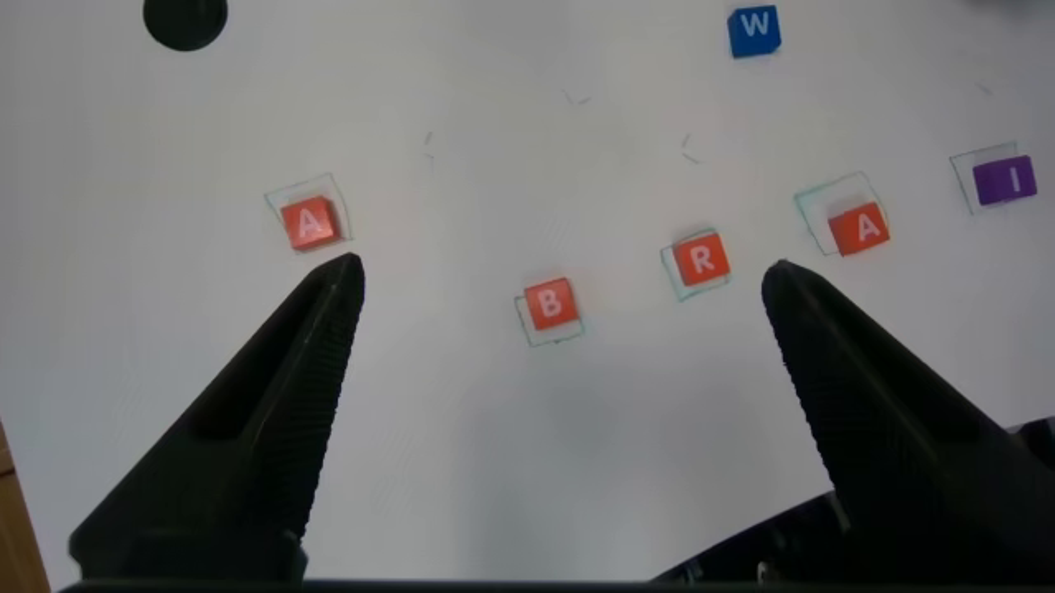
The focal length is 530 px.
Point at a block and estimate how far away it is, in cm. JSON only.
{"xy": [752, 43], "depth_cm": 37.3}
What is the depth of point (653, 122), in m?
0.381
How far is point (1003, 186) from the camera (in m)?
0.377
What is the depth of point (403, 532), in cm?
36.3
